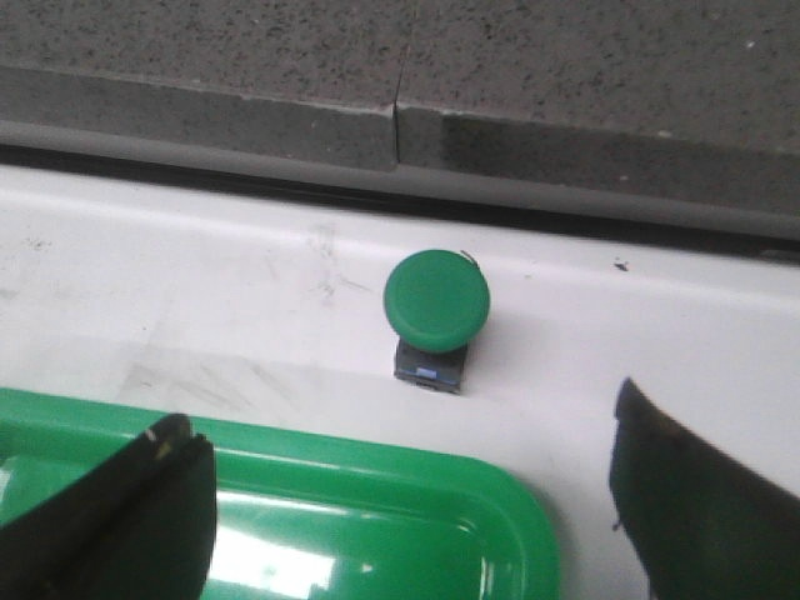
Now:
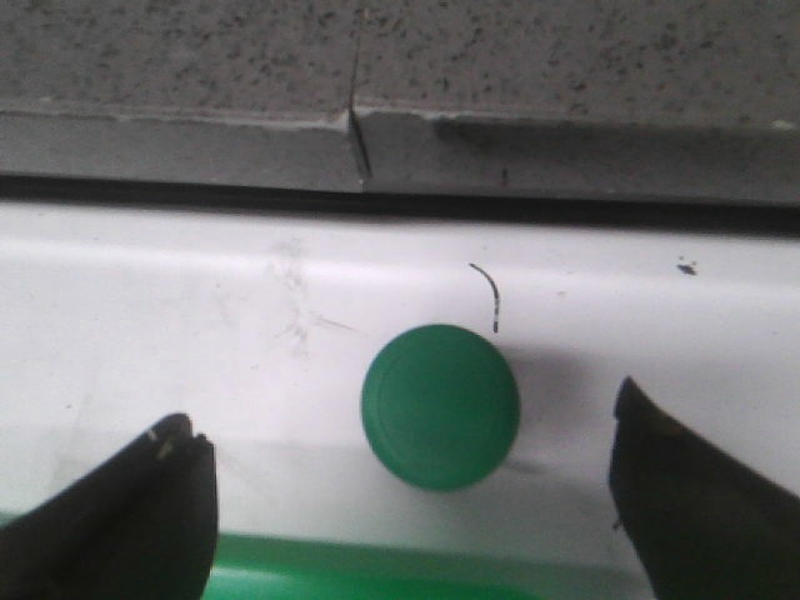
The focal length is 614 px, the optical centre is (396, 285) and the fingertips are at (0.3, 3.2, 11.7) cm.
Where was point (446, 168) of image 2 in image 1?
[451, 157]
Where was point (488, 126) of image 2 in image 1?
[481, 123]
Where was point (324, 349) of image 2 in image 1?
[346, 302]
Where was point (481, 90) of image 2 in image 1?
[479, 99]
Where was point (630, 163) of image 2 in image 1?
[572, 160]
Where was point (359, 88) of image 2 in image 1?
[401, 91]
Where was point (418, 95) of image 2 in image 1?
[438, 99]
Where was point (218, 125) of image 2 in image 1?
[308, 107]
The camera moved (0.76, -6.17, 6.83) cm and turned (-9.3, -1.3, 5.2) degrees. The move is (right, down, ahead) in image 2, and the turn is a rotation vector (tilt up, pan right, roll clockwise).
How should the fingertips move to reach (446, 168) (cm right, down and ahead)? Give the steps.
Match in image 1: (451, 157)
Lens distortion: small
Corrected for the turn = (451, 157) rotated by (9.3, 1.3, -5.2) degrees = (451, 43)
Shift in y = 43 - 168 = -125 px
Pixels from centre = 43 - 285 = -242 px
Depth = (focal length * move down - pixels from centre * move ahead) / shift = (614 * (-6.17) - (-242) * 6.83) / (-125) = (-3788.38 - (-1652.86)) / (-125) = -2135.52 / (-125) = 17.1 cm
Right of the camera = (x - centre x) * depth / focal length = (446 - 396) * 17.1 / 614 = 1.4 cm
Down from the camera = (y - centre y) * depth / focal length = (168 - 285) * 17.1 / 614 = -3.3 cm
Offset = (right, down, depth) - fingertips = (1.4, -3.3, 17.1) - (0.3, 3.2, 11.7) = (1.1, -6.5, 5.4) cm
Would the fingertips close on that exact spot? no
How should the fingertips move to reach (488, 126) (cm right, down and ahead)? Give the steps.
Match in image 1: (481, 123)
Lens distortion: small
Corrected for the turn = (481, 123) rotated by (9.3, 1.3, -5.2) degrees = (480, 2)
Shift in y = 2 - 126 = -124 px
Pixels from centre = 2 - 285 = -283 px
Depth = (focal length * move down - pixels from centre * move ahead) / shift = (614 * (-6.17) - (-283) * 6.83) / (-124) = (-3788.38 - (-1932.89)) / (-124) = -1855.49 / (-124) = 15.0 cm
Right of the camera = (x - centre x) * depth / focal length = (488 - 396) * 15.0 / 614 = 2.2 cm
Down from the camera = (y - centre y) * depth / focal length = (126 - 285) * 15.0 / 614 = -3.9 cm
Offset = (right, down, depth) - fingertips = (2.2, -3.9, 15.0) - (0.3, 3.2, 11.7) = (1.9, -7.1, 3.3) cm
Would the fingertips close on that exact spot? no
